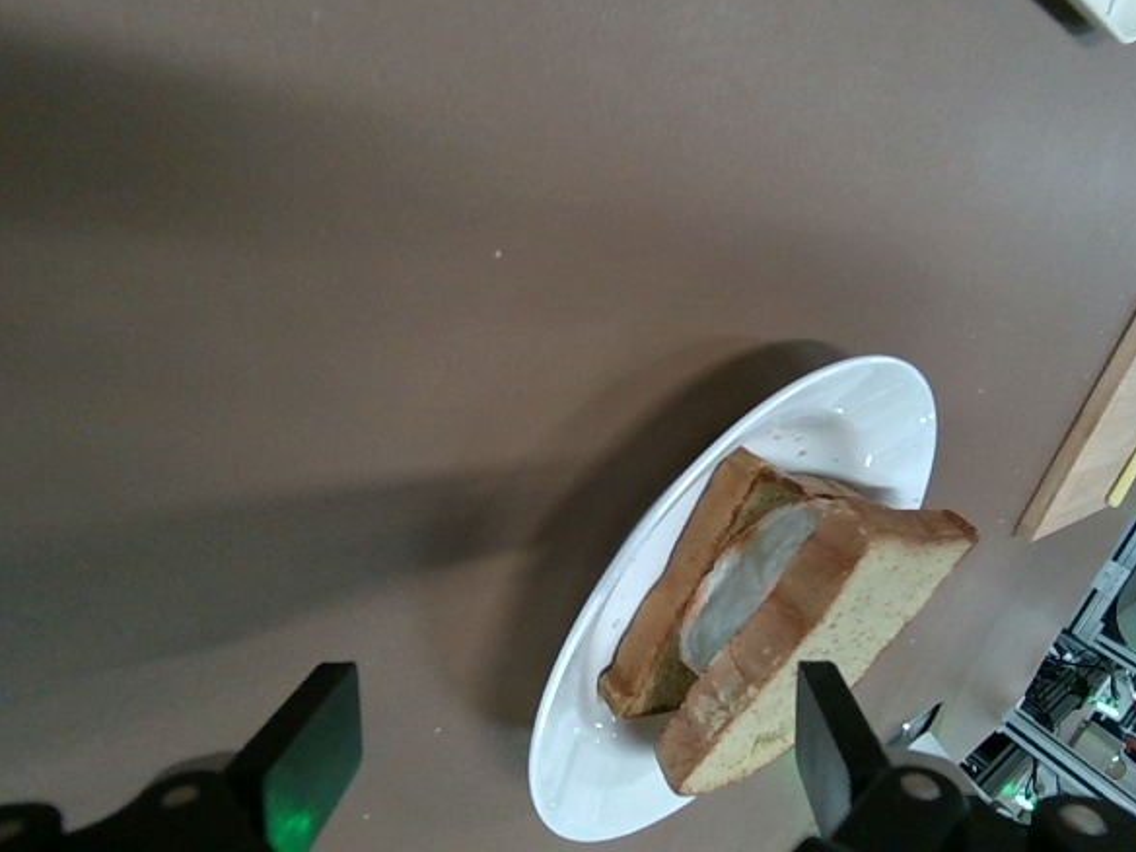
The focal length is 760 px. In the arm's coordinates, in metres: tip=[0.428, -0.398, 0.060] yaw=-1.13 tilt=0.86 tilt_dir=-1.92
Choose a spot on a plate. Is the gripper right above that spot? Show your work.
Plate: at (856, 423)
Going straight down, the gripper lands at: (435, 514)
Error right in the picture ≈ 0.168 m
Error up in the picture ≈ -0.045 m (as if seen from straight overhead; perspective puts the point's pixel above the landing spot)
Picture right, in the arm's axes = (cos(yaw), sin(yaw)) = (cos(-1.13), sin(-1.13)) = (0.427, -0.904)
Picture up, in the arm's axes = (-sin(yaw), cos(yaw)) = (0.904, 0.427)
Move = error right × picture right + error up × picture up = 0.168 × (0.427, -0.904) + (-0.045) × (0.904, 0.427) = (0.031, -0.171) m
Target = tip + move = (0.428, -0.398) + (0.031, -0.171) = (0.459, -0.569) m
Length of the move = √(0.031² + (-0.171)²) = 0.174 m
Lined up (within 0.02 m)? 0.174 ≥ 0.02, so no
